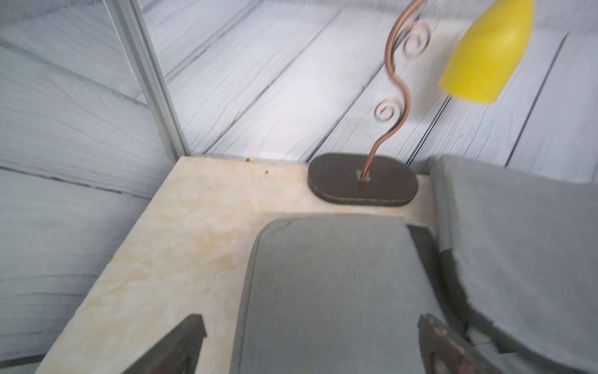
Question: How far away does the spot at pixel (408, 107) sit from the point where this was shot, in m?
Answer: 0.291 meters

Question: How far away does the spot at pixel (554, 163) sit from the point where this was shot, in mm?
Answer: 459 millimeters

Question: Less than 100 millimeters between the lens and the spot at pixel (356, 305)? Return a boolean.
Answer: False

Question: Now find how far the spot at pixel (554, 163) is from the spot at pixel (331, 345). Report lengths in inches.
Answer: 23.7 inches

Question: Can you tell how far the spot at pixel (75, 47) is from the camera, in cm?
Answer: 27.1 centimeters

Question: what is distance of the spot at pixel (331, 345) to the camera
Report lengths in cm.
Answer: 19.4 centimeters

